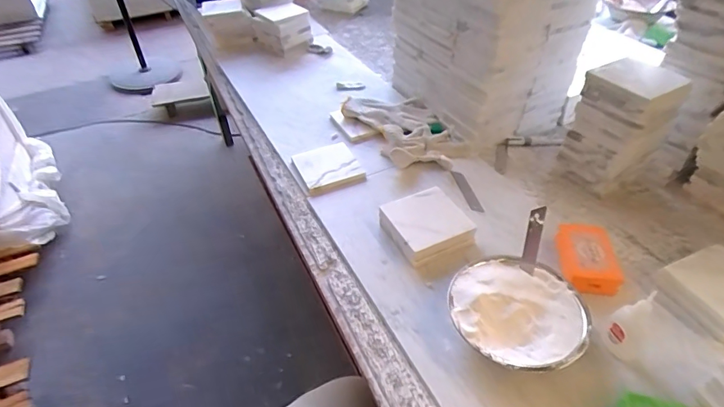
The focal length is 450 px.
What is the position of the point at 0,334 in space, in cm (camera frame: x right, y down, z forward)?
(-118.2, 42.7, 146.7)

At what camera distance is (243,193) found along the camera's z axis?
1933mm

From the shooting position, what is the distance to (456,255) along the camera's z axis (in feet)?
2.063

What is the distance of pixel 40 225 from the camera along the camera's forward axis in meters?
1.765

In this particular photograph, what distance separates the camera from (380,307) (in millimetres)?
562

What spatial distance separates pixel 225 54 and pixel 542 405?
44.26 inches

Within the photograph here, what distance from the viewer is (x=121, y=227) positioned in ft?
6.413

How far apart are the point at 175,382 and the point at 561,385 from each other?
1.272 m

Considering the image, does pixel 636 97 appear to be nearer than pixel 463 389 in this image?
No

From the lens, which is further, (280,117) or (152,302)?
(152,302)

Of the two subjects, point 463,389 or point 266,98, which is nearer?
point 463,389

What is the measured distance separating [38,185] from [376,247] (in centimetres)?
191.0

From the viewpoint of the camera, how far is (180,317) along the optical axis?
1.578m

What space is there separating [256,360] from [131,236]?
2.908 ft

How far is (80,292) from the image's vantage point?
5.430 feet

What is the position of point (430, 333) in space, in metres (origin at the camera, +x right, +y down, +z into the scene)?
(0.082, 0.154, 0.531)

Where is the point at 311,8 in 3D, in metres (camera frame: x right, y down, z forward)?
(-0.154, -0.596, 1.371)

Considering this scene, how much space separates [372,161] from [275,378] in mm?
916

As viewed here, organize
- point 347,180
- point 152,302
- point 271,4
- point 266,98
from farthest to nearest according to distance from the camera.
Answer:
point 152,302 → point 271,4 → point 266,98 → point 347,180

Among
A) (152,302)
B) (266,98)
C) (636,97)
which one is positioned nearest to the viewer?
(636,97)

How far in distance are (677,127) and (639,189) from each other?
12.0 cm

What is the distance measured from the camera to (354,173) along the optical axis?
75.7cm

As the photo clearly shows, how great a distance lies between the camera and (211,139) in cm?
241.0
